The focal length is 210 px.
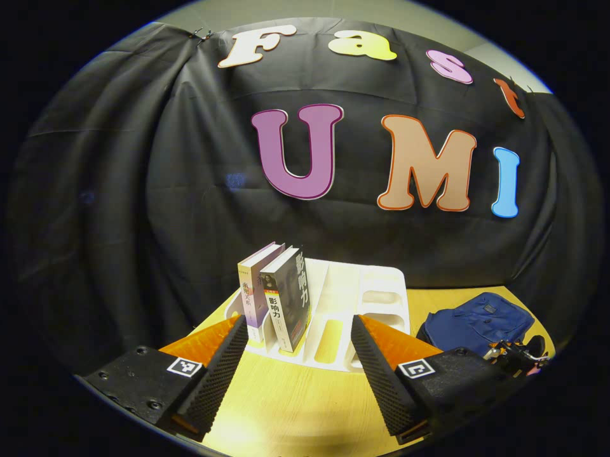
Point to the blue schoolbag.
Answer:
[474,324]

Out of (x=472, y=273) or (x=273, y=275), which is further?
(x=472, y=273)

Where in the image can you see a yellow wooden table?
(290, 406)

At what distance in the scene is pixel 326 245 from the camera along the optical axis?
1.949 feet

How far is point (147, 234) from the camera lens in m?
0.504

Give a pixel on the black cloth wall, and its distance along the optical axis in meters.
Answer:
[150, 190], 0.487 meters

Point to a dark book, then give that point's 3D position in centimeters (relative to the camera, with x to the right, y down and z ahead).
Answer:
[286, 301], at (-3.4, 15.9, 36.4)

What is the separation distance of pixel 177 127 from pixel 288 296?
2.129 ft

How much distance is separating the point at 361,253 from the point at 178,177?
61.8cm

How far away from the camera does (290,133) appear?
50.0 centimetres

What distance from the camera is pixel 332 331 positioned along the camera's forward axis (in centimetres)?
44.6

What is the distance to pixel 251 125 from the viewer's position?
1.675ft

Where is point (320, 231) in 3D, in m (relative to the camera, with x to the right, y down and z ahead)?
(0.045, 0.009, 0.585)

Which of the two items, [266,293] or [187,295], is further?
[187,295]

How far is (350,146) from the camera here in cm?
48.5

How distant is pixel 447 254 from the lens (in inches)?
21.52

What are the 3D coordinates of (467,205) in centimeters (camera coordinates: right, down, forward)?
(49.3, -8.3, 46.7)

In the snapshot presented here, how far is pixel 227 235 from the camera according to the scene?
622 millimetres

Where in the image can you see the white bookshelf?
[340, 304]

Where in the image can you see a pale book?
[253, 289]

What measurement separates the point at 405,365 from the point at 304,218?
531 mm

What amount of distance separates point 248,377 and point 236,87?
0.870m
